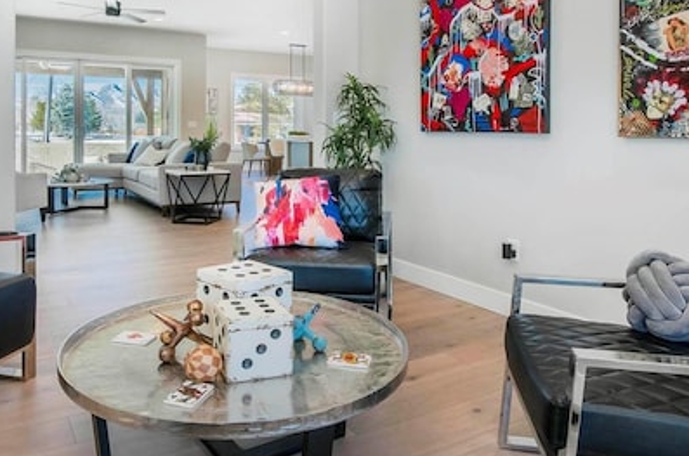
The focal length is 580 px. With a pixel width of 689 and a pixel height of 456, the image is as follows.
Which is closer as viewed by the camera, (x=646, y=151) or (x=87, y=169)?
(x=646, y=151)

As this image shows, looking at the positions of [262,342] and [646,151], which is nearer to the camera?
[262,342]

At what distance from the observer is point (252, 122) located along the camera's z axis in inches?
509

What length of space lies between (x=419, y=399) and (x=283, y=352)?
3.40 feet

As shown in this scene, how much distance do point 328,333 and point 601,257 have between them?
177 centimetres

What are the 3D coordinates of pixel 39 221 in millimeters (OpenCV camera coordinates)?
(-3571, -79, 6431)

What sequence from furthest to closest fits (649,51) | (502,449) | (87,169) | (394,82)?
(87,169) > (394,82) > (649,51) > (502,449)

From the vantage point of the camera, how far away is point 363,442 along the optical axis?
210cm

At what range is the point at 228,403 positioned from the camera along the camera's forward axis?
4.68 ft

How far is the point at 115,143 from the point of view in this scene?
1002 cm

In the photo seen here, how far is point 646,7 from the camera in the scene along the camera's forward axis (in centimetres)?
271

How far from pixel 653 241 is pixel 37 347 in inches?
118

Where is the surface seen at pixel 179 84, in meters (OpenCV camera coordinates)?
(-3.03, -2.64, 10.17)

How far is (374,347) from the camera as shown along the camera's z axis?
1.85 meters

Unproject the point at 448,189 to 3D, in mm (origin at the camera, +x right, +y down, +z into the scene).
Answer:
(676, -262, 3916)

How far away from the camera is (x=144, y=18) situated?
8447mm

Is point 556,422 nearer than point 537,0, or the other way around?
point 556,422

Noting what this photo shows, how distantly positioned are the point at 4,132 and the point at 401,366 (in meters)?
2.76

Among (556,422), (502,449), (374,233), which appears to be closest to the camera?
(556,422)

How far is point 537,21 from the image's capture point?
10.5 ft

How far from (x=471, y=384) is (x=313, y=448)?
1250 mm

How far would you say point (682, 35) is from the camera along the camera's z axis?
2598mm

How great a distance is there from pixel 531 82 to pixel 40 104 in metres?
8.61
